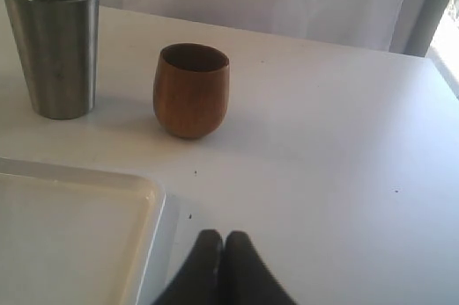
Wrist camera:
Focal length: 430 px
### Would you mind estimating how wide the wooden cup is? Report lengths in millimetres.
72 mm

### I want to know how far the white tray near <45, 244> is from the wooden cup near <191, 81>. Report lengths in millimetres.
182 mm

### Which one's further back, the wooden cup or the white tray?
the wooden cup

